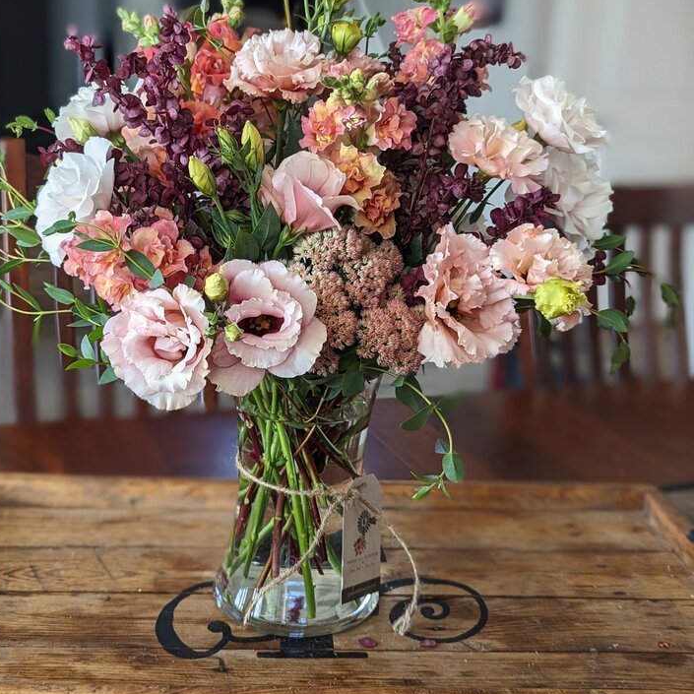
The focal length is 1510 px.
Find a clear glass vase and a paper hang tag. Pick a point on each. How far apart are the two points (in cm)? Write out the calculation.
Clear glass vase: pixel (292, 523), depth ≈ 110.9 cm
Paper hang tag: pixel (360, 541), depth ≈ 110.9 cm
Difference in the image plane ≈ 5.2 cm
Depth difference = 110.9 - 110.9 = 0.0 cm
Distance = sqrt(difference in the image plane^2 + depth difference^2) = sqrt(5.2^2 + 0.0^2) = 5.2 cm
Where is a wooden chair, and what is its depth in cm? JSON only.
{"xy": [22, 328], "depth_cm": 157.5}
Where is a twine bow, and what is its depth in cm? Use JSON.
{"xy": [325, 517], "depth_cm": 108.5}
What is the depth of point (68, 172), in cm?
98.0
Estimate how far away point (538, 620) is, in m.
1.142
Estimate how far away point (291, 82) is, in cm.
100.3
